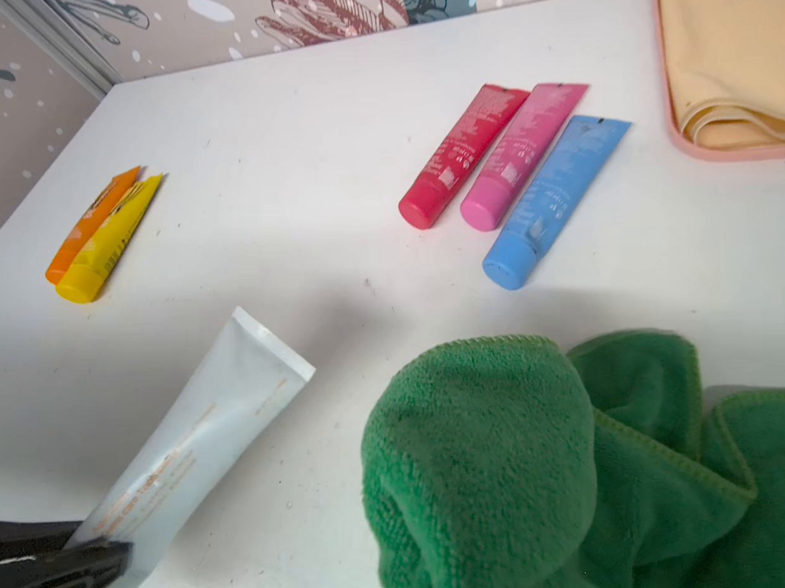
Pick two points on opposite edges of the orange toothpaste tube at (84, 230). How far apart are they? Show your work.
Actual size ~ 13.9 cm
Edges: (47, 279), (131, 170)
Apparent size = sqrt((131 - 47)**2 + (279 - 170)**2) = 138 px
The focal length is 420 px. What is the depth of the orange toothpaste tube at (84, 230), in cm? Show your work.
Depth = focal length * actual size / apparent size = 420 * 13.9 / 138 = 42.3 cm
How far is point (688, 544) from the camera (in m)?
0.167
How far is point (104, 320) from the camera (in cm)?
37.4
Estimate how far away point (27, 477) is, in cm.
31.5
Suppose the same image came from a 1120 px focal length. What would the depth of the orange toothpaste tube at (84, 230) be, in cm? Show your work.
Depth = focal length * actual size / apparent size = 1120 * 13.9 / 138 = 112.8 cm
